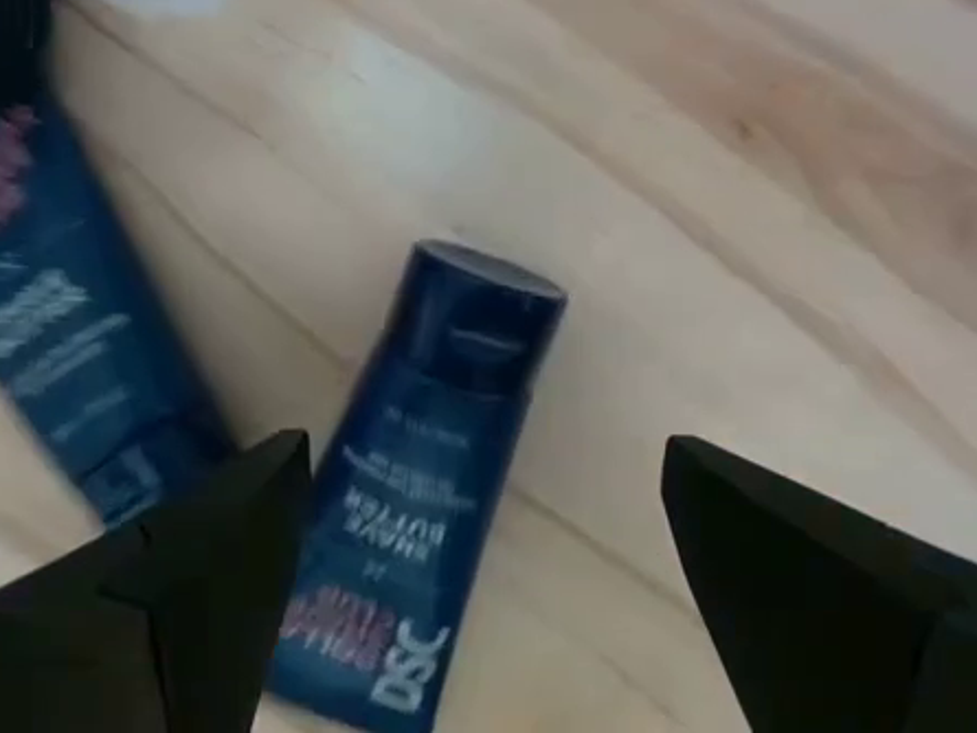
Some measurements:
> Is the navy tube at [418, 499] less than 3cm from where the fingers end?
yes
